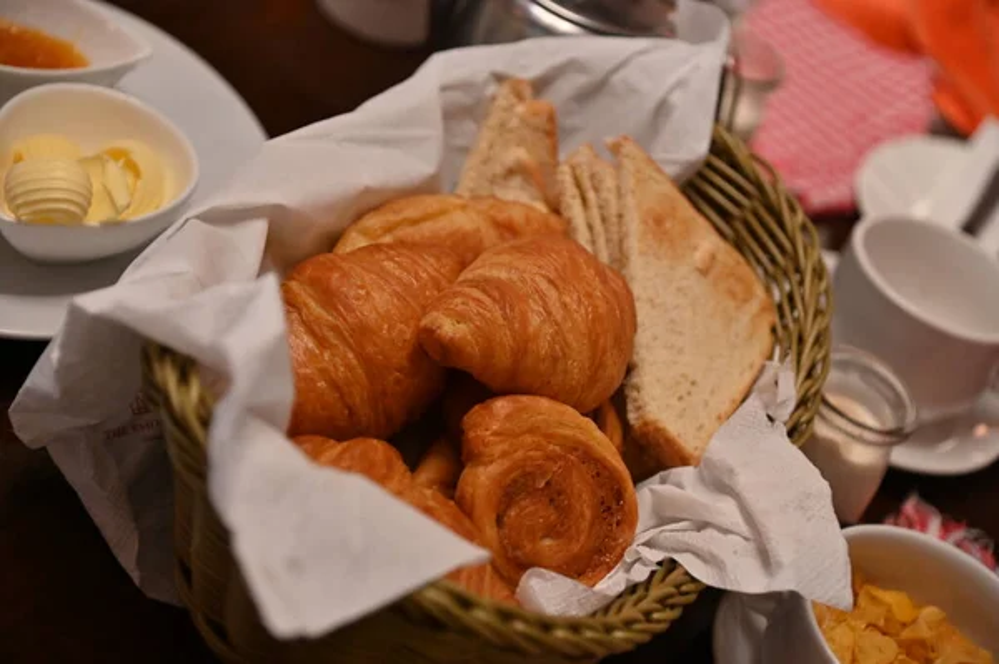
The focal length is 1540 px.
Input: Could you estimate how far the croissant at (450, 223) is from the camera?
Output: I'd say 29in.
